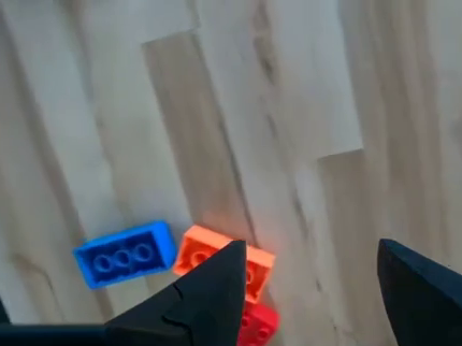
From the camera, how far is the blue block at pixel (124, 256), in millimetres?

256 millimetres

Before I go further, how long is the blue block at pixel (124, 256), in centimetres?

7.0 centimetres

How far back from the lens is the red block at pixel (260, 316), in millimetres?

261 millimetres

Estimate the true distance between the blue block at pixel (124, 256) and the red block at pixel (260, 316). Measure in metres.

0.111 metres

